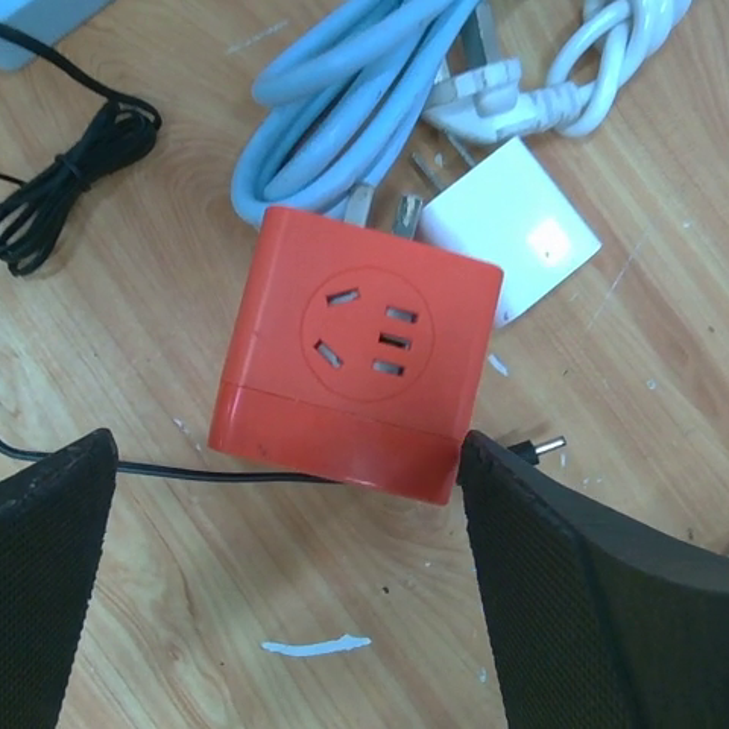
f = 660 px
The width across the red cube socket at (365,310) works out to 58 millimetres.
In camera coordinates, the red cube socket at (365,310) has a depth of 150 millimetres.
